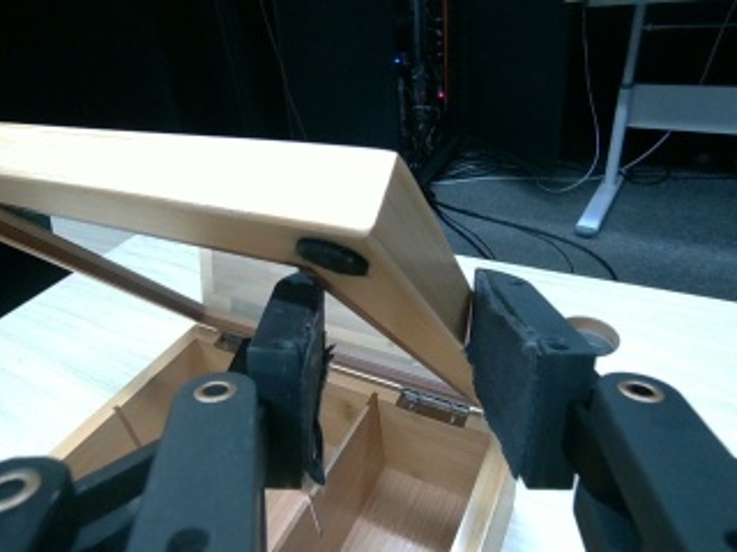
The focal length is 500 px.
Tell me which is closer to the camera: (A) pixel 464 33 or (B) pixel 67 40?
(B) pixel 67 40

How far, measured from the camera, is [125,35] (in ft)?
4.222

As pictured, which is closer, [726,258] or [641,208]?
[726,258]

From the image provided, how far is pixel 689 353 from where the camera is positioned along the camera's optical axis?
1.278 ft

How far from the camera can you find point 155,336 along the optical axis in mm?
469

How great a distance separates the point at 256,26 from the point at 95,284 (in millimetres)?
1213

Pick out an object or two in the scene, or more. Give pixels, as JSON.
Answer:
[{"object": "lid", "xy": [155, 182]}]

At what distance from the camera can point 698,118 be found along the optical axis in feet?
5.686

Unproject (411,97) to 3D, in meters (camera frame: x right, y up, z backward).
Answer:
(0.171, 0.722, -2.028)

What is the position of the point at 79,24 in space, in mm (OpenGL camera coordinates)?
(-697, 608, -1178)

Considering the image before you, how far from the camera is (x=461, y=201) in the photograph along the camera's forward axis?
6.751 ft

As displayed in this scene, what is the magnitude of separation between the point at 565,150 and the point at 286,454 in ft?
7.667

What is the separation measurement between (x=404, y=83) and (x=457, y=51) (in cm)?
34.6

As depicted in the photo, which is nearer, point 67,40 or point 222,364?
point 222,364

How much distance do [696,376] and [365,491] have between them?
0.851 feet

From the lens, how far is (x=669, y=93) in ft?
5.689

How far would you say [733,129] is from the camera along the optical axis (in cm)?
170.3

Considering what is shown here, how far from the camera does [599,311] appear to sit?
1.444 ft
